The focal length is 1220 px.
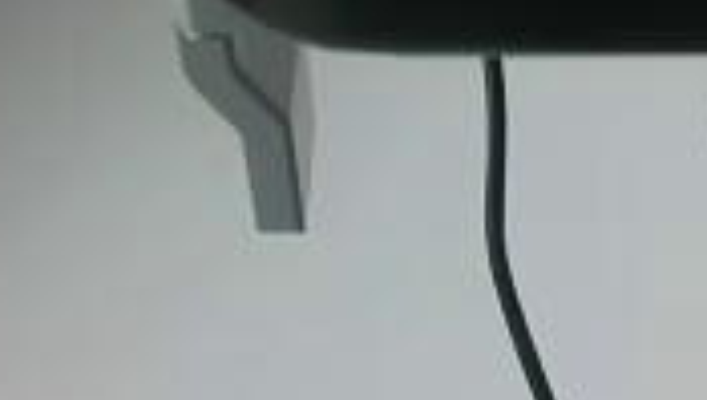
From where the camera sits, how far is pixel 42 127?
139.9cm

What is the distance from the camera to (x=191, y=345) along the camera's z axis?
1178 millimetres

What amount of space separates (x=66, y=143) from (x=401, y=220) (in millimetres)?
408

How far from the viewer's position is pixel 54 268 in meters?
1.272

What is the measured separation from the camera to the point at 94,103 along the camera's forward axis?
4.606ft

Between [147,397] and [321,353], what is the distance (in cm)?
16.6

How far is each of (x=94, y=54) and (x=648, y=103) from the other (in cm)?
65.2

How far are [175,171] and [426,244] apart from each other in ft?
0.977

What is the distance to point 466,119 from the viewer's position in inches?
49.86

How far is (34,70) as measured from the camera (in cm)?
145.9

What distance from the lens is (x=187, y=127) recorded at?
1347mm

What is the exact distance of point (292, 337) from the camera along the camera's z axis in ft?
3.797

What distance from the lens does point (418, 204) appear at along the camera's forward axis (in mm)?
1215

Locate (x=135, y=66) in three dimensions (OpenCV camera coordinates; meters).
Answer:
(-0.250, -0.154, 1.426)

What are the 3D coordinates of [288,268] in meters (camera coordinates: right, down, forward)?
(-0.063, 0.067, 1.204)

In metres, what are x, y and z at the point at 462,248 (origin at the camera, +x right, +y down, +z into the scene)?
(0.105, 0.047, 1.173)
